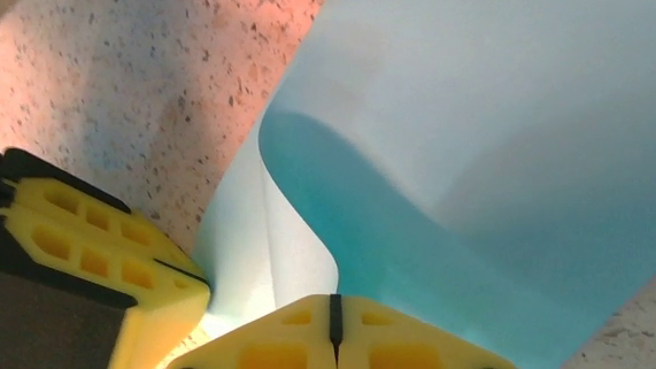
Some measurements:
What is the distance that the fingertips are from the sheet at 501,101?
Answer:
5.9 centimetres.
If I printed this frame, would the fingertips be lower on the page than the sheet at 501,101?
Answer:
Yes.
